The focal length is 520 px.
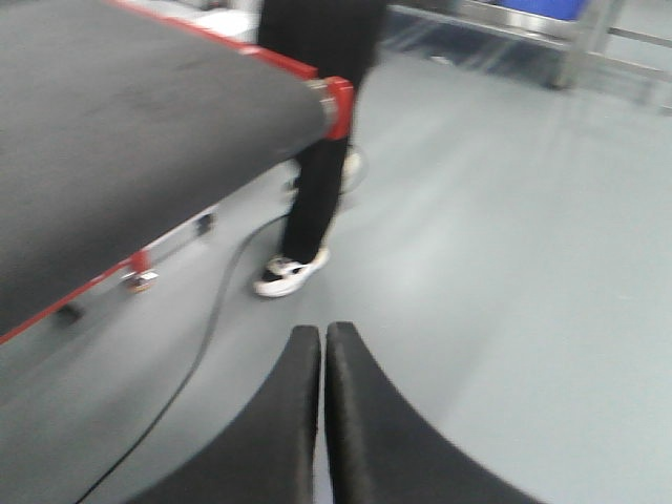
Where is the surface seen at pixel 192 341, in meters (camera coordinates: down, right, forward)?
(0.300, -0.349, 1.397)

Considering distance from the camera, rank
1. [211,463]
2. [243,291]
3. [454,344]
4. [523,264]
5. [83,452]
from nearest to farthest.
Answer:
[211,463], [83,452], [454,344], [243,291], [523,264]

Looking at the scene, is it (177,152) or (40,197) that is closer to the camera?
(40,197)

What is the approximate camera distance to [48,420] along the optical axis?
47.15 inches

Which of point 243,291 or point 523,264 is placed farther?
point 523,264

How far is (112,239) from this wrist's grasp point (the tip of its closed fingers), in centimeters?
48.2

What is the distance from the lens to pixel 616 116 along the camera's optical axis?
2.646 m

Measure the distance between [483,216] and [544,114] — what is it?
1.031 meters

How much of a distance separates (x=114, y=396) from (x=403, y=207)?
116.0 centimetres

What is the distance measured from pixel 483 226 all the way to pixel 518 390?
0.690m

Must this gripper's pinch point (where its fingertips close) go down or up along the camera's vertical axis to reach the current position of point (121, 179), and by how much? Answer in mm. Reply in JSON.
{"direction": "up", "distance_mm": 87}

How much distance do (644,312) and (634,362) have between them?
21.8 cm

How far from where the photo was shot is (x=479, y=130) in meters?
2.466

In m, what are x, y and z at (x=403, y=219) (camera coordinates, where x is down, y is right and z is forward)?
(-0.037, 0.293, 1.880)

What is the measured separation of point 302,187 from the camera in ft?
4.479

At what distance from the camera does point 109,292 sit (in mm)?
1523

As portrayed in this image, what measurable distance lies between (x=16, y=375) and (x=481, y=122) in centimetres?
216.3

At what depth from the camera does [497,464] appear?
3.844 ft

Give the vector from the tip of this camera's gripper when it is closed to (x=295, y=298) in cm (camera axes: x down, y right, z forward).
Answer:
(17.5, -8.2, 142.3)

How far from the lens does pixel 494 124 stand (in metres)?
2.524

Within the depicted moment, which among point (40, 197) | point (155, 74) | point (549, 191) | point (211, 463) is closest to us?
point (211, 463)

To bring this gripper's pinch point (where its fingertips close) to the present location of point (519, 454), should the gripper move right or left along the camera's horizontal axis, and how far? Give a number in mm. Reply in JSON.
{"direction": "right", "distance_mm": 446}

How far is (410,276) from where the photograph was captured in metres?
1.642

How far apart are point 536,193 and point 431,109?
805 mm

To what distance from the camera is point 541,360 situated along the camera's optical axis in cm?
139.8

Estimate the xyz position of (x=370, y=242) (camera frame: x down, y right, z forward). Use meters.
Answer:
(0.041, 0.161, 1.772)

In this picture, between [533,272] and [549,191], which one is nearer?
[533,272]
